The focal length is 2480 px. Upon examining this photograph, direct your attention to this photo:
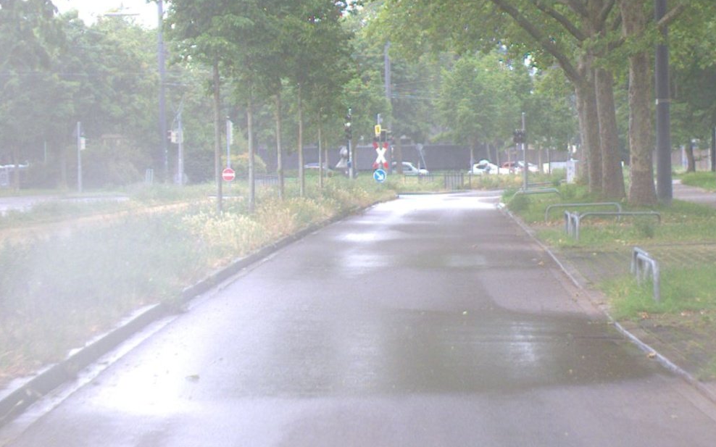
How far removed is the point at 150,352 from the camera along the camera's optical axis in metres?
19.0

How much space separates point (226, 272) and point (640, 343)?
7781mm

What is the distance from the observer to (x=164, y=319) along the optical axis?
71.7 feet

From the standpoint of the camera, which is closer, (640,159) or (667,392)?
(667,392)

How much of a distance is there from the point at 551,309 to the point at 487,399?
942 cm

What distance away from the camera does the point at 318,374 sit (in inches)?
672

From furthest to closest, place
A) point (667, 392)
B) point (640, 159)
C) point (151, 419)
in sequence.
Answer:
point (640, 159) > point (667, 392) > point (151, 419)

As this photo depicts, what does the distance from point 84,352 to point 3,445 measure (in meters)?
3.69

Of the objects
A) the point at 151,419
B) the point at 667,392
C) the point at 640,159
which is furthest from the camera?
the point at 640,159

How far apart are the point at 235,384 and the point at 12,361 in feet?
4.91

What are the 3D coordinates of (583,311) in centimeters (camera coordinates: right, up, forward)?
(225, -88, 2482)

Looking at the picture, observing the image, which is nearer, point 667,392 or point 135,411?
point 135,411

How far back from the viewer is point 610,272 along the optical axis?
31151 mm

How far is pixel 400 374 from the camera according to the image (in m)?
17.5

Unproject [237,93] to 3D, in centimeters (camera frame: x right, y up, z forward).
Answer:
(-199, 215, 4101)

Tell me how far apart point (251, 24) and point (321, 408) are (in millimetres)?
25269

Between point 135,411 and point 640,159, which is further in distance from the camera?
point 640,159

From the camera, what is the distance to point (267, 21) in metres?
39.9

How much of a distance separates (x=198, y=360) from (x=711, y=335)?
16.4 ft

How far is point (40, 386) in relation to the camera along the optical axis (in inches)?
601

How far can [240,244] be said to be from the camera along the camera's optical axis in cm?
3201

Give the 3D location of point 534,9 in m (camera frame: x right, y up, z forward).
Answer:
(5.09, 6.15, 71.69)

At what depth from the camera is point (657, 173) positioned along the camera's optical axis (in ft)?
178
